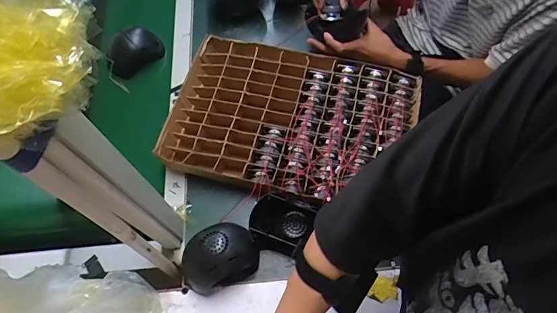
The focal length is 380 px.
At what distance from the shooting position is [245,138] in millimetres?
743

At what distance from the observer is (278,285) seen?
63.1 cm

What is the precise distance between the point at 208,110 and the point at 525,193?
1.979 ft

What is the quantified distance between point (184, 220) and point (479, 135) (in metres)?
0.541

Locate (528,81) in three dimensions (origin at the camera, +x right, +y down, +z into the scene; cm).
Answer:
(16.3, -4.8, 24.8)

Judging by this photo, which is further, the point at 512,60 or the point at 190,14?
the point at 190,14

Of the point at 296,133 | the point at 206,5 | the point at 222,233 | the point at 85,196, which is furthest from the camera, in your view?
the point at 206,5

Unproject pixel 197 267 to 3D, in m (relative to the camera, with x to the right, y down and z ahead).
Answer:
(-0.130, 0.179, 0.615)

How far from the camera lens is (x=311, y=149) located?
0.693 meters

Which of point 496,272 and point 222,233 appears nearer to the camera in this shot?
point 496,272

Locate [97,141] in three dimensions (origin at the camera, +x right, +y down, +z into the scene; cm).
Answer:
(-19.2, -1.5, 40.3)

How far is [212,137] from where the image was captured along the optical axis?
73.9 cm

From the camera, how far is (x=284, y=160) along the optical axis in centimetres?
69.6

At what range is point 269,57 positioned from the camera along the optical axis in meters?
0.803

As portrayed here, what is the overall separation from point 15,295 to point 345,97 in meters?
0.643

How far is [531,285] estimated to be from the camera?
258 mm

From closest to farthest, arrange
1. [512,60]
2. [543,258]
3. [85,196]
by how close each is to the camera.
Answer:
[543,258], [512,60], [85,196]

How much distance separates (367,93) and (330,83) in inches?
2.93

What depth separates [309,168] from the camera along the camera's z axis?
26.76 inches

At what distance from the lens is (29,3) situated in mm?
246

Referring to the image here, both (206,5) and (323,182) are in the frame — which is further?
(206,5)

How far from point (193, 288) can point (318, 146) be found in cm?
32.6

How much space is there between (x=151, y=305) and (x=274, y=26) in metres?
0.654
